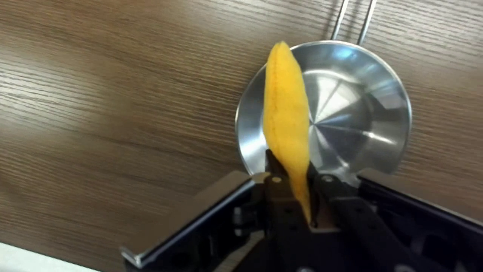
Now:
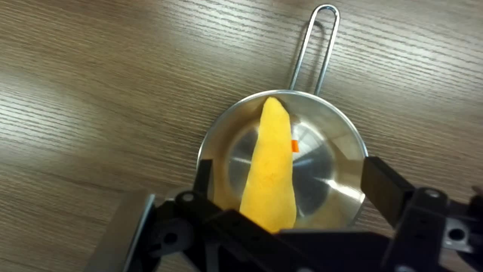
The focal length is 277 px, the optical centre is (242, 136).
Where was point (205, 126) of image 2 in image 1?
[241, 82]
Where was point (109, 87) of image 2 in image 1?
[143, 45]
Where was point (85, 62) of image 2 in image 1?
[118, 19]
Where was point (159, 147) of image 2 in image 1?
[194, 104]
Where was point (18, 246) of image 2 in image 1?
[62, 203]
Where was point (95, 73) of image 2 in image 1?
[128, 30]
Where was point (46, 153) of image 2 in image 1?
[84, 113]
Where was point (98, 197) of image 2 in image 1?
[136, 155]
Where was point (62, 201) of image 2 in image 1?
[101, 160]
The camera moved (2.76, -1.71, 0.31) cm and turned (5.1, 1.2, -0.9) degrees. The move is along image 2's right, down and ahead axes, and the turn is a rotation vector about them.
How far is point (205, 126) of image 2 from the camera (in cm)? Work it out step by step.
Match in image 1: (241, 82)
Lens distortion: small
With the camera's turn undone = (241, 82) rotated by (-5.1, -1.2, 0.9) degrees = (236, 107)
Parallax in x = 236 - 205 = 31 px
Pixels from centre = 236 - 242 = -6 px
Depth = (focal length * move right - pixels from centre * move ahead) / parallax = (277 * 2.76 - (-6) * 0.31) / 31 = (764.52 - (-1.86)) / 31 = 766.38 / 31 = 24.7 cm
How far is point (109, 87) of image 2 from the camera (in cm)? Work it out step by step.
Match in image 1: (143, 45)
Lens distortion: small
With the camera's turn undone = (143, 45) rotated by (-5.1, -1.2, 0.9) degrees = (140, 69)
Parallax in x = 140 - 109 = 31 px
Pixels from centre = 140 - 242 = -102 px
Depth = (focal length * move right - pixels from centre * move ahead) / parallax = (277 * 2.76 - (-102) * 0.31) / 31 = (764.52 - (-31.62)) / 31 = 796.14 / 31 = 25.7 cm
